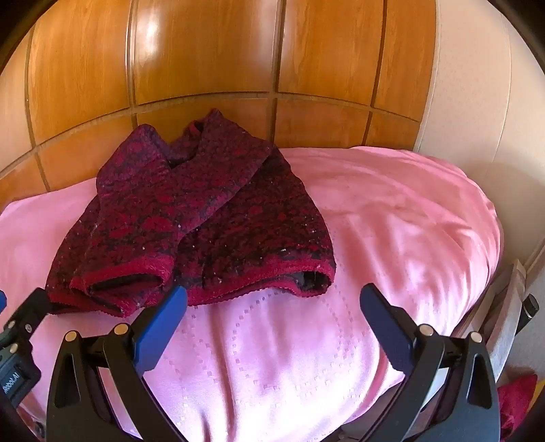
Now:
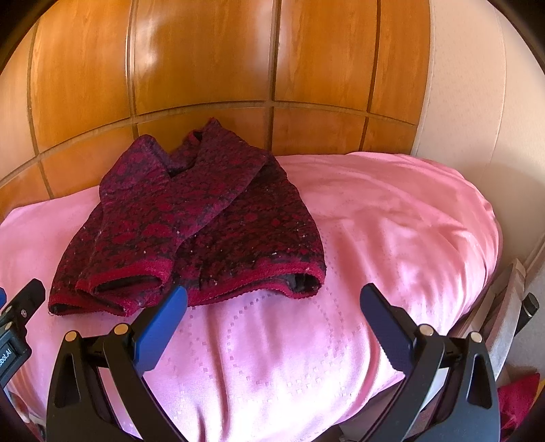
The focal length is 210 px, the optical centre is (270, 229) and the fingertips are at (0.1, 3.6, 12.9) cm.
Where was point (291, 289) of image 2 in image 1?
[299, 287]
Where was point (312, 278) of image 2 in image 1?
[323, 276]
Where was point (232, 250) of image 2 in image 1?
[237, 245]
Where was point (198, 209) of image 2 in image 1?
[200, 201]
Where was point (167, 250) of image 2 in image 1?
[168, 246]
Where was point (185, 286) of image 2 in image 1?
[186, 285]
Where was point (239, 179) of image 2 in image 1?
[243, 170]
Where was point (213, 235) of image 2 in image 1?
[216, 229]
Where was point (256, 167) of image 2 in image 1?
[260, 159]
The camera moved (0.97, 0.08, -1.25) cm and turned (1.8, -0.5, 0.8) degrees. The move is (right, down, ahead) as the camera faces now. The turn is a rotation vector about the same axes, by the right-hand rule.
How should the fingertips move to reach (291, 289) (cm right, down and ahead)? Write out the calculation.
Same point in image 1: (299, 287)
Lens distortion: too large to triangulate
Estimated depth ≈ 20.4 cm
Right of the camera ≈ 2.1 cm
Down from the camera ≈ 6.0 cm
From the fingertips = (right, down, depth) - fingertips = (2.1, 6.0, 20.4) - (0.1, 3.6, 12.9) = (2.0, 2.4, 7.5) cm
Is that point where the fingertips would close? no
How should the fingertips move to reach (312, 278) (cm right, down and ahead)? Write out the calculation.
Same point in image 1: (323, 276)
Lens distortion: small
Corrected for the turn = (323, 276) rotated by (-1.8, 0.5, -0.8) degrees = (326, 282)
Disparity in x = 326 - 312 = 14 px
Pixels from centre = 326 - 270 = 56 px
Depth = (focal length × move right - pixels from centre × move ahead) / disparity = (210 × 0.97 - 56 × (-1.25)) / 14 = (203.7 - (-70)) / 14 = 273.7 / 14 = 19.6 cm
Right of the camera ≈ 4.1 cm
Down from the camera ≈ 4.7 cm
From the fingertips = (right, down, depth) - fingertips = (4.1, 4.7, 19.6) - (0.1, 3.6, 12.9) = (4.0, 1.1, 6.7) cm
Is that point where the fingertips would close? no
